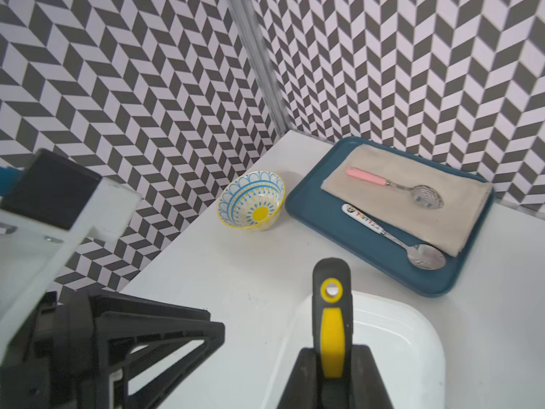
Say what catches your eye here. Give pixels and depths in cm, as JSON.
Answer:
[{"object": "file", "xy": [330, 319], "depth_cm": 8.8}]

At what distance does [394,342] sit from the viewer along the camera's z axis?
0.280 m

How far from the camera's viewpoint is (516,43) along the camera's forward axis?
0.775 feet

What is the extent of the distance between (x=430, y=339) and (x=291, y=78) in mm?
498

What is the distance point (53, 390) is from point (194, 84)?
479mm

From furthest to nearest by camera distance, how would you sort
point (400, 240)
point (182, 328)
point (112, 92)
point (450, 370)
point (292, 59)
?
1. point (292, 59)
2. point (112, 92)
3. point (400, 240)
4. point (450, 370)
5. point (182, 328)

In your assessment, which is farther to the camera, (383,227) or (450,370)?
(383,227)

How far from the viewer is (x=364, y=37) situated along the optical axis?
0.361 meters

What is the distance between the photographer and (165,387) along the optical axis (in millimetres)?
165

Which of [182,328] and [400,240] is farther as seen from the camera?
[400,240]

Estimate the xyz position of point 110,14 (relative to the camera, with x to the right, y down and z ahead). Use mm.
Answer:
(-220, -245, 397)

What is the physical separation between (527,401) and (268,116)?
647 millimetres

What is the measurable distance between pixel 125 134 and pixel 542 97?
598 mm

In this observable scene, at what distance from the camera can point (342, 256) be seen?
378 mm

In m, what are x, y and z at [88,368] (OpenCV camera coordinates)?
(-0.091, 0.077, 0.139)

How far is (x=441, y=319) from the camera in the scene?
11.04 inches

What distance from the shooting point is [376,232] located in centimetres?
37.8

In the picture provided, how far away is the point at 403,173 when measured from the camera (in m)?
0.408
